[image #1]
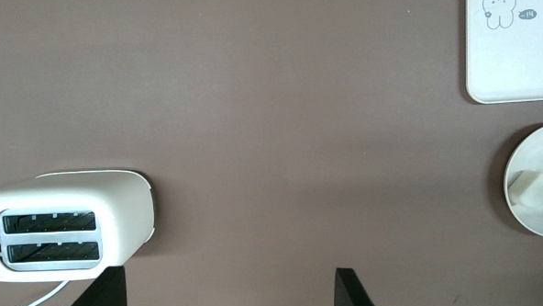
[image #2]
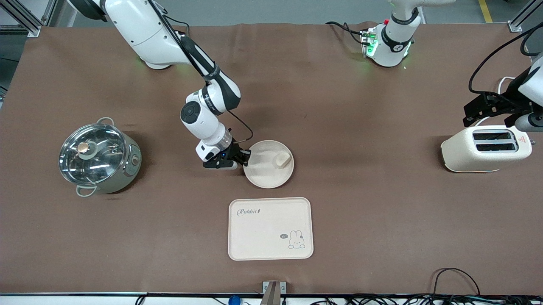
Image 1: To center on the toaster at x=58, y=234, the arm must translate left.
